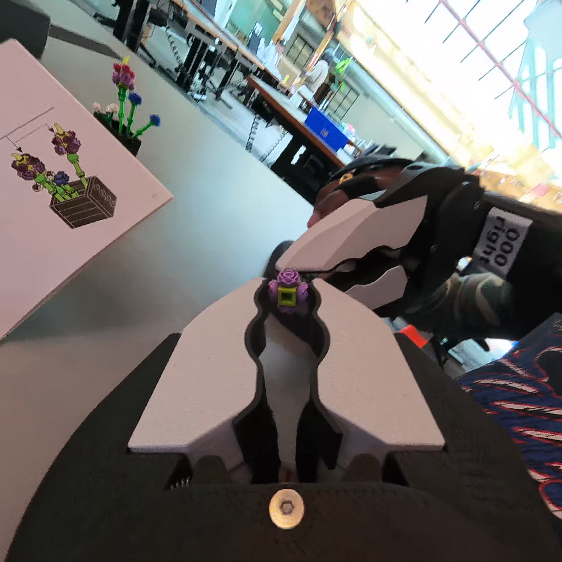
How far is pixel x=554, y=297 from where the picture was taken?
Estimated at 6.2 in.

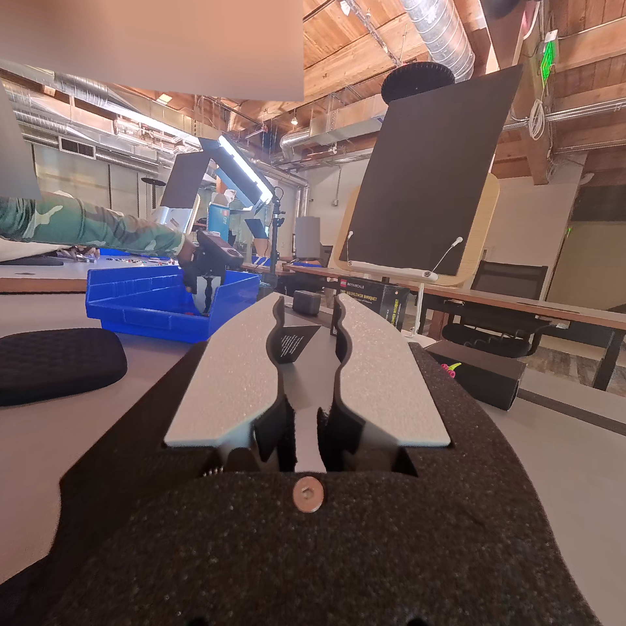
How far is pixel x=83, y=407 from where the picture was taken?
Estimated at 10.0 in.

